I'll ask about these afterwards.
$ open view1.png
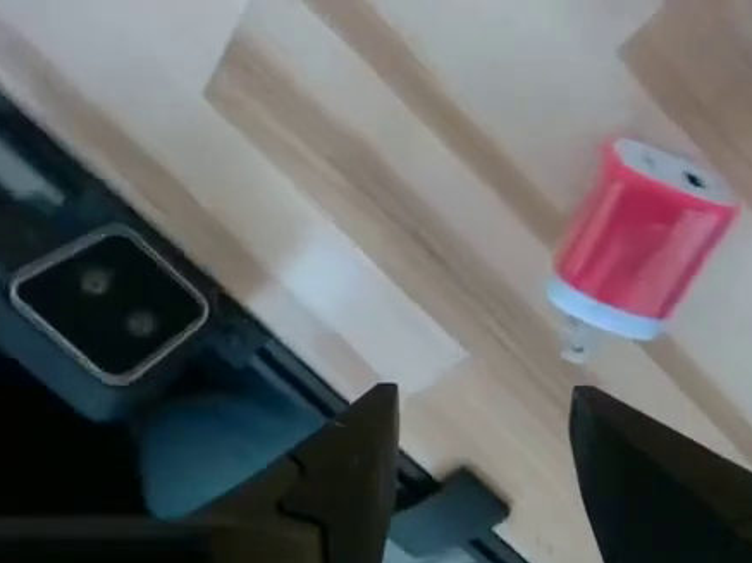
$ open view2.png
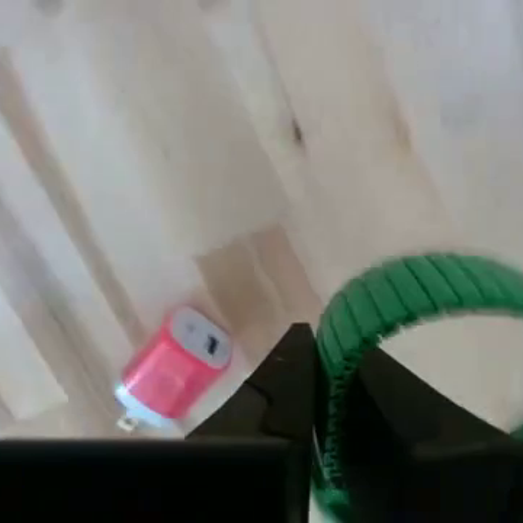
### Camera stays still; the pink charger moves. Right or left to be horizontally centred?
Right

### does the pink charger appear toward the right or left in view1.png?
Right

